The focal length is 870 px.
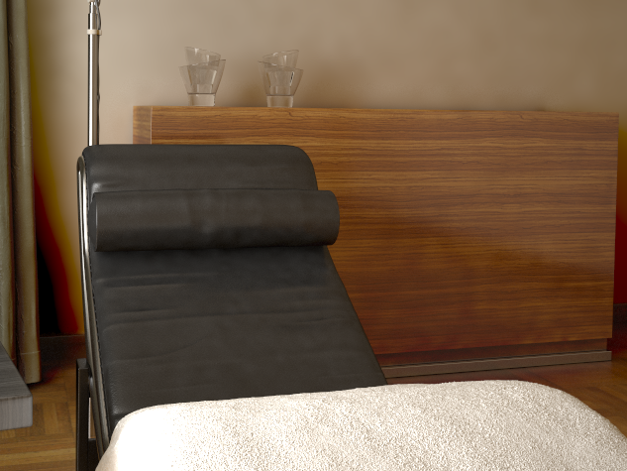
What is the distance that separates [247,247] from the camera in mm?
2008

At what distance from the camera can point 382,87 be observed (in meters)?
3.32

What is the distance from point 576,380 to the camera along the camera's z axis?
3043mm

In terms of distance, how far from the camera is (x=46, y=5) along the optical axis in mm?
2868

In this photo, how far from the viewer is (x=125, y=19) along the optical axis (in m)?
2.96

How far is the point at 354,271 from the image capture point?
290cm

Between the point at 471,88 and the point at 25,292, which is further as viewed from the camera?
the point at 471,88

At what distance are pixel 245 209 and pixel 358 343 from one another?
0.38 meters

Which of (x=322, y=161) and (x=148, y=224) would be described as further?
(x=322, y=161)

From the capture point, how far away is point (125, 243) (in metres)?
1.89

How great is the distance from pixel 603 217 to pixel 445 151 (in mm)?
675

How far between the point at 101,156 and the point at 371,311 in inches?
47.7

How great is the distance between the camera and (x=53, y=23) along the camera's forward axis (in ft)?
9.47

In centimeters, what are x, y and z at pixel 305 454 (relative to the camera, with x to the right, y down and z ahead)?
(-1, 25, 102)

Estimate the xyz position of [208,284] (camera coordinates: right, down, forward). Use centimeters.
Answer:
(-23, 11, 193)

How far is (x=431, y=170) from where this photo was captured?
294cm

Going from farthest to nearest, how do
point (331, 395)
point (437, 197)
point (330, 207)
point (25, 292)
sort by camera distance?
point (437, 197) > point (25, 292) > point (330, 207) > point (331, 395)

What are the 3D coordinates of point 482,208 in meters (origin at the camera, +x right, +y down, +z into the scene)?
(0.58, -0.09, 3.02)

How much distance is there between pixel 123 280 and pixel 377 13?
1.79 m

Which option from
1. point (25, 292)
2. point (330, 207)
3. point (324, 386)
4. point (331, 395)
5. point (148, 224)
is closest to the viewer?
point (331, 395)

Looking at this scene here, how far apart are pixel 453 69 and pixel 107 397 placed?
2195 millimetres

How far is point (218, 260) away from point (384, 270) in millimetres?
1037

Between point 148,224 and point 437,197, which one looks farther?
point 437,197
